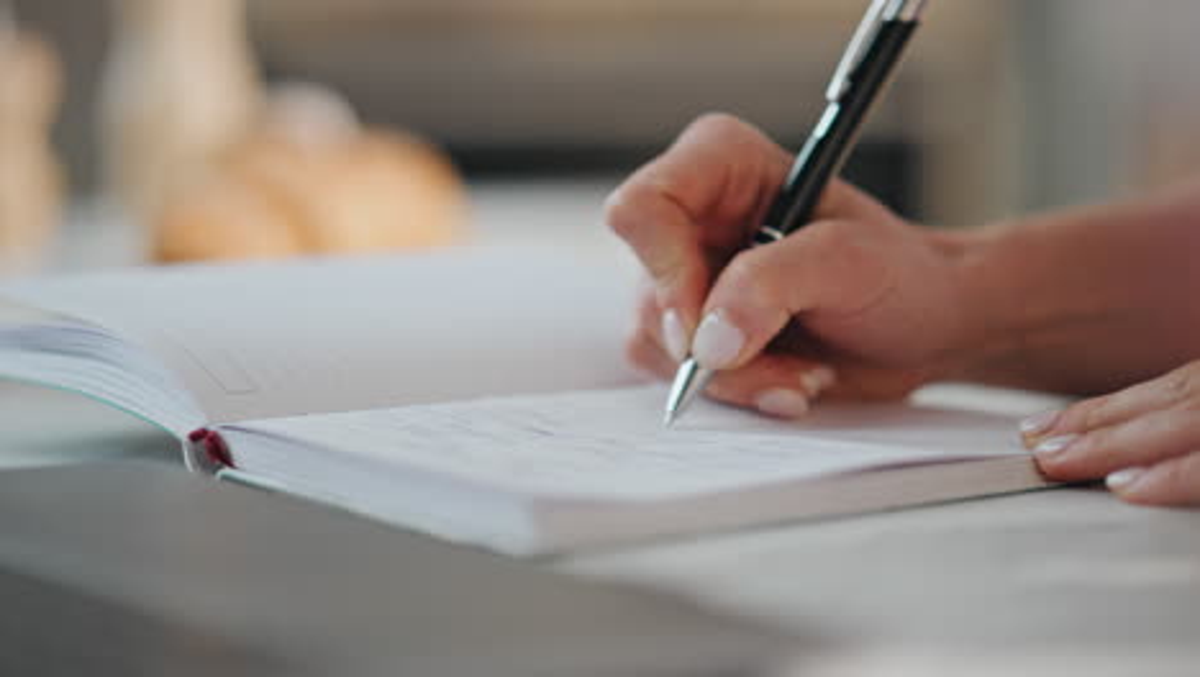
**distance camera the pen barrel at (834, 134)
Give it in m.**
0.64 metres

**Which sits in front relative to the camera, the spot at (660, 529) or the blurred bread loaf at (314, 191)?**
the spot at (660, 529)

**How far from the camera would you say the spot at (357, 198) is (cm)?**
112 centimetres

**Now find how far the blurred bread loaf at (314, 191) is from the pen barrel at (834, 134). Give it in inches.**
20 inches

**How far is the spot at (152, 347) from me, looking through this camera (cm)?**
60 centimetres

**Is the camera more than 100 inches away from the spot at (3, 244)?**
no

